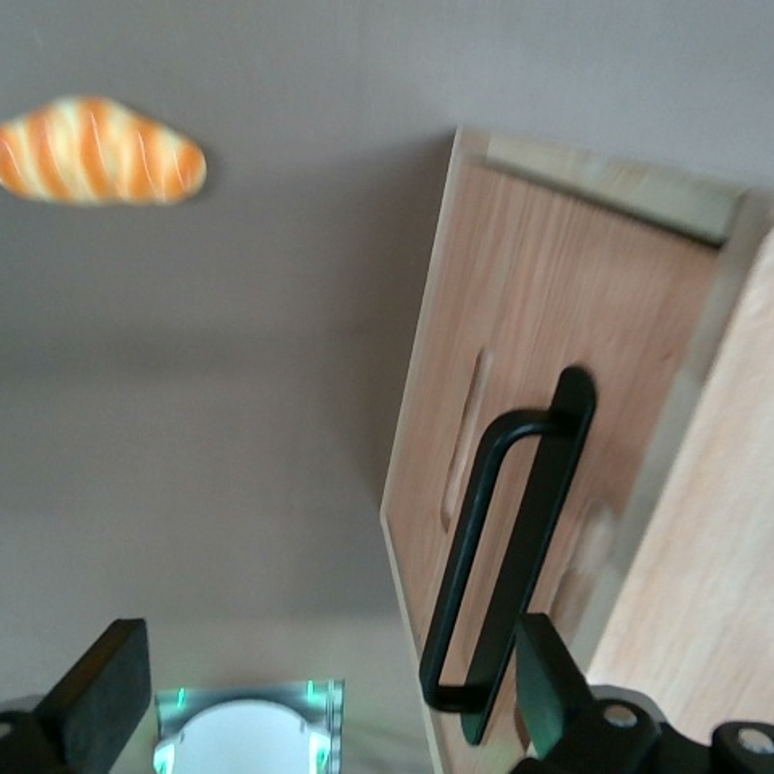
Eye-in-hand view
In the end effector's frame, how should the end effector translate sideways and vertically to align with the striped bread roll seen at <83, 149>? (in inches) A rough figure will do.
left 7 inches and up 7 inches
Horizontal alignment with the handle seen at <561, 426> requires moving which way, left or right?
right
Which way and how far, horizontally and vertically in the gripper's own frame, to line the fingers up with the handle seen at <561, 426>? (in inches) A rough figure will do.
right 3 inches and up 1 inch
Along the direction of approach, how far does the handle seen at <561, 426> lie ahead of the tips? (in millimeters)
around 92 millimeters
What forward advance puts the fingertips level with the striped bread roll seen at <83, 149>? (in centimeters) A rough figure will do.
around 26 centimeters
